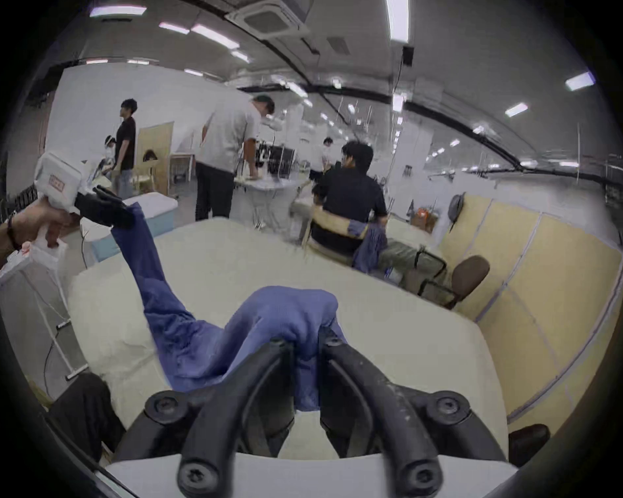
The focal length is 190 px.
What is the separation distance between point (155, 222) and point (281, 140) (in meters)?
7.625

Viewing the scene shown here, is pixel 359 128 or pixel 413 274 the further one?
pixel 359 128

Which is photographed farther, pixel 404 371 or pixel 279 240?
pixel 279 240

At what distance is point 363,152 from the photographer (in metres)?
1.173

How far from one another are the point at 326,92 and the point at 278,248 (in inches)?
258.99

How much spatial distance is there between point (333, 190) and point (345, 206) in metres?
0.137

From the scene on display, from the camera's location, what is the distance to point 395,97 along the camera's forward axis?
11.561 ft

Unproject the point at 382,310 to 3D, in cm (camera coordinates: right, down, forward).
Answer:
(33.4, 29.0, 80.6)

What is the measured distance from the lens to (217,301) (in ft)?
2.054

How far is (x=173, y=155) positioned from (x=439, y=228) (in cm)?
604.3

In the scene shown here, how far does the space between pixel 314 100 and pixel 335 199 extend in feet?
25.160

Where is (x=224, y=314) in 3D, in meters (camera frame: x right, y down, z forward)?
(-0.308, 0.232, 0.585)

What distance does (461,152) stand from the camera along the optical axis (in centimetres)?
474.7

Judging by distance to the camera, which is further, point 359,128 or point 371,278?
point 359,128

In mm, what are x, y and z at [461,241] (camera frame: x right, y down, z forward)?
(2077, -104, 2049)

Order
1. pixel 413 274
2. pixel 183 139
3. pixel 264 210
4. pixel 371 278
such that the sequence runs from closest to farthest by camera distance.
1. pixel 371 278
2. pixel 413 274
3. pixel 264 210
4. pixel 183 139

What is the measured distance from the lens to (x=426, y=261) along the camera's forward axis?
154.9cm

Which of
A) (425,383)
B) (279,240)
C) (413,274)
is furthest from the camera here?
(413,274)

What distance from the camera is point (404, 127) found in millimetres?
4920

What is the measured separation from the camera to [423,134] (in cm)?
469.5

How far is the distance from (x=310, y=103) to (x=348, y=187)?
7.675m

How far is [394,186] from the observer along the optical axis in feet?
18.521
